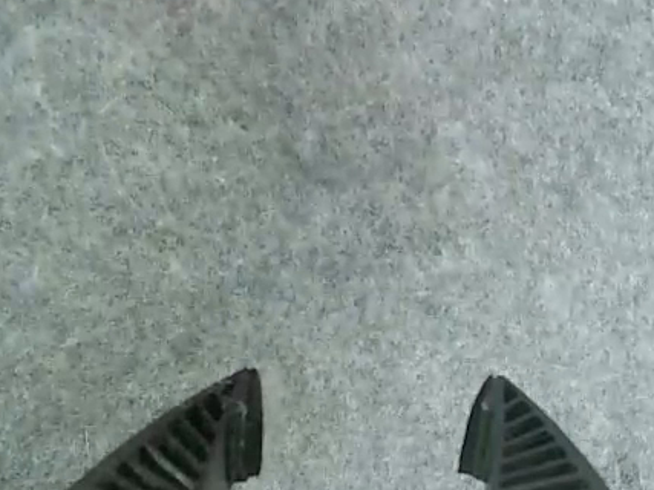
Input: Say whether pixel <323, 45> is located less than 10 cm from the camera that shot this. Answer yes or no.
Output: No
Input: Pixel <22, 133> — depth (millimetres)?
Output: About 201 mm
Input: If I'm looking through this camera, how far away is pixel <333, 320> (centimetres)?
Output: About 24.3 cm
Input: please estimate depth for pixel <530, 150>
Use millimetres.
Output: About 295 mm
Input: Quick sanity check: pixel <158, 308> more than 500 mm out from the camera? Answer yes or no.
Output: No
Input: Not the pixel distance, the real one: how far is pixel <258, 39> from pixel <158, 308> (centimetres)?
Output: About 9.8 cm
